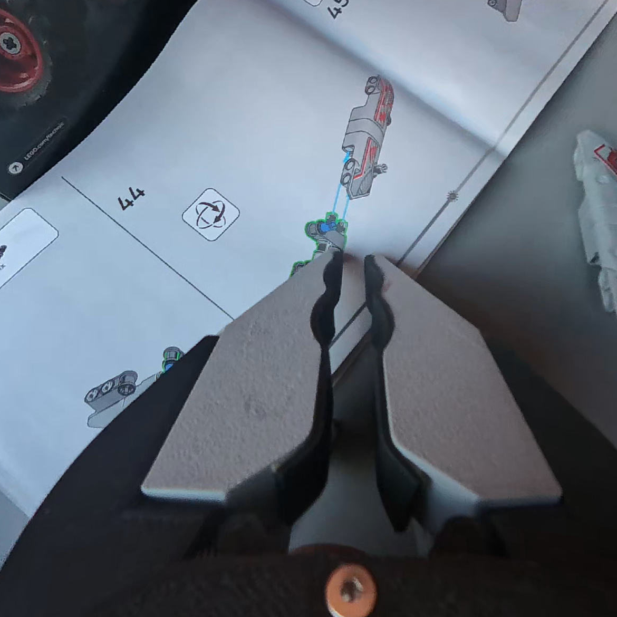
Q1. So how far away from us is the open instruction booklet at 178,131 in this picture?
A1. 16.1 cm

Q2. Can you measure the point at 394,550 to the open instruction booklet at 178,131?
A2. 16.3 cm

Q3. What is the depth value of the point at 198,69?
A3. 16.1 cm

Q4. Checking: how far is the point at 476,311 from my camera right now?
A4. 14.8 cm

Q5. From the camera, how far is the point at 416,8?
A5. 16.7 cm

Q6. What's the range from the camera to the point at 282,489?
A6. 7.1 cm

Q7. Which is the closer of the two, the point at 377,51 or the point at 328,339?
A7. the point at 328,339

